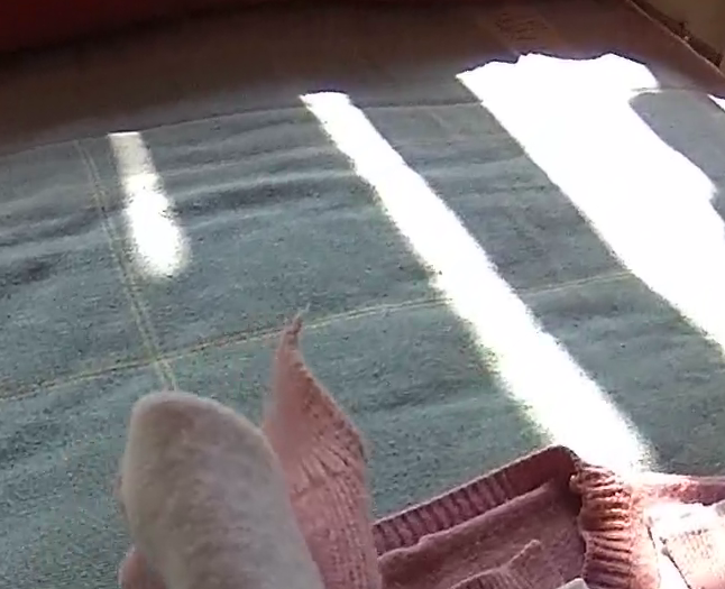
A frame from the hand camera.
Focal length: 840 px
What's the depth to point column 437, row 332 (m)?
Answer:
Looks like 0.414 m.
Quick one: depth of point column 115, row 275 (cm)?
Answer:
The camera is 41.9 cm from point column 115, row 275.
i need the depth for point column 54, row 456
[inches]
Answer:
Point column 54, row 456 sits about 13.1 in away.
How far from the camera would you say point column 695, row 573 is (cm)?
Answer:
Approximately 30.9 cm.
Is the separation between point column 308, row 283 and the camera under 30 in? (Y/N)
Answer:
Y
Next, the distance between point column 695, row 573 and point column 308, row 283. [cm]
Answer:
Around 23.3 cm.
